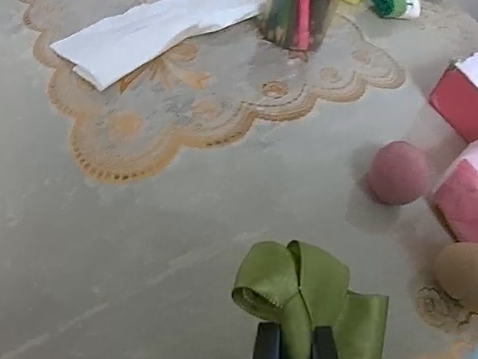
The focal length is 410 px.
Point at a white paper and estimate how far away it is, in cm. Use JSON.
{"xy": [113, 46], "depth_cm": 26.9}
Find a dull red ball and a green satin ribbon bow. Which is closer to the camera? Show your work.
Dull red ball: at (400, 170), depth ~ 24.7 cm
Green satin ribbon bow: at (296, 286), depth ~ 12.4 cm
Comparison: 12.4 < 24.7
Closer to the camera: green satin ribbon bow
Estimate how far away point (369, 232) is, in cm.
25.6
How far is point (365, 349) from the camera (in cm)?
13.5
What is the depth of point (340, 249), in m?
0.244
